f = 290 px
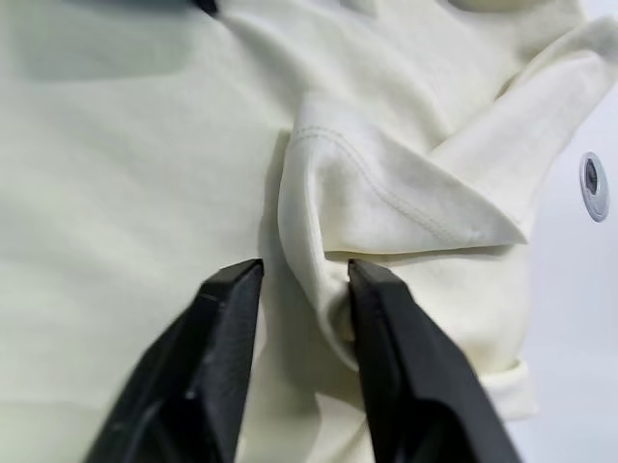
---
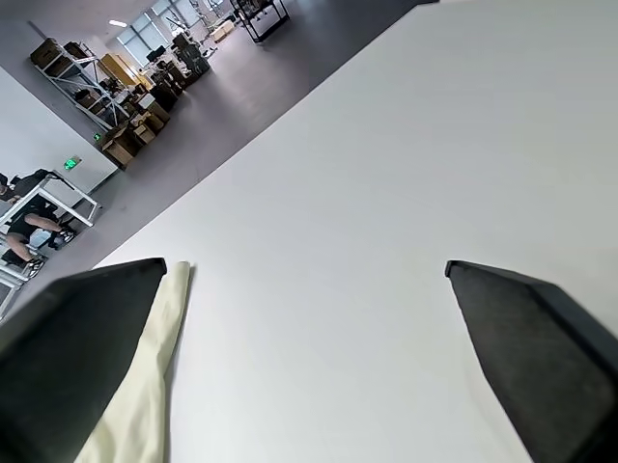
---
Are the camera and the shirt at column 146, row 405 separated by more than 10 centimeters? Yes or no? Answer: Yes.
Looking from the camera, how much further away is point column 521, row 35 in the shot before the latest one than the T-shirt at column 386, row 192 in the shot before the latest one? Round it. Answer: ~9 centimeters.
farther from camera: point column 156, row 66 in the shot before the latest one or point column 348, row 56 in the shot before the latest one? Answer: Point column 348, row 56 in the shot before the latest one.
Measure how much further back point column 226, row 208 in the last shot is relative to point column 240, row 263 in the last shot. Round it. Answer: ~10 centimeters.
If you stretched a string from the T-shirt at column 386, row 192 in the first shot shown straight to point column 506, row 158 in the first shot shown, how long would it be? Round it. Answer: ~9 centimeters.
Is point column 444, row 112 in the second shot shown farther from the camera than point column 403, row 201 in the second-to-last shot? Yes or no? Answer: Yes.
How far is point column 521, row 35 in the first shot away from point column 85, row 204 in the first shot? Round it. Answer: ~27 centimeters.
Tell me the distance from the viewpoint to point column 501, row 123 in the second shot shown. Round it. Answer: ~25 centimeters.
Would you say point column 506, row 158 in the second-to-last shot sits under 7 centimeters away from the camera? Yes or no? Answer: No.
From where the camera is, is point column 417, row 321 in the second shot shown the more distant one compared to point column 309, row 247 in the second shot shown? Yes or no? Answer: No.
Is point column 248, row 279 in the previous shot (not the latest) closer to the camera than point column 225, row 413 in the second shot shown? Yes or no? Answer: Yes.
